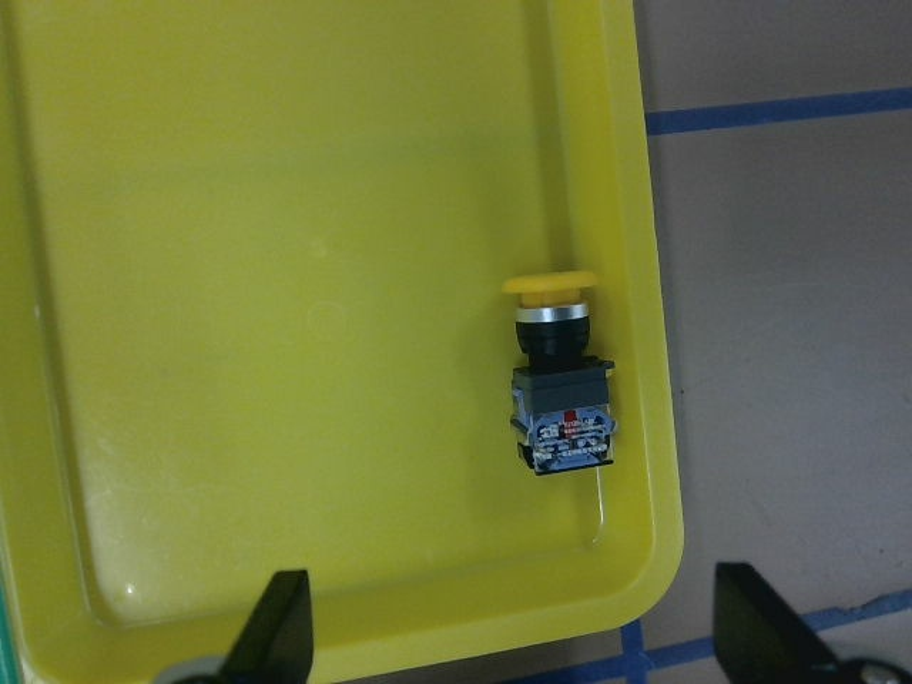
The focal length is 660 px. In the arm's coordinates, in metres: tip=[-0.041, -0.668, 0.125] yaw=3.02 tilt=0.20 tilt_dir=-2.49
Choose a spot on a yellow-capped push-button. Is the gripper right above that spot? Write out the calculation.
Yellow-capped push-button: at (560, 379)
Going straight down, the gripper lands at: (447, 487)
Offset right in the picture ≈ 0.041 m
Offset up in the picture ≈ 0.045 m
Picture right, in the arm's axes = (cos(yaw), sin(yaw)) = (cos(3.02), sin(3.02)) = (-0.993, 0.121)
Picture up, in the arm's axes = (-sin(yaw), cos(yaw)) = (-0.121, -0.993)
Move = offset right · picture right + offset up · picture up = 0.041 · (-0.993, 0.121) + 0.045 · (-0.121, -0.993) = (-0.046, -0.040) m
Goal = tip + move = (-0.041, -0.668) + (-0.046, -0.040) = (-0.087, -0.708) m
Length of the move = √((-0.046)² + (-0.040)²) = 0.061 m
Lined up (within 0.02 m)? 0.061 ≥ 0.02, so no
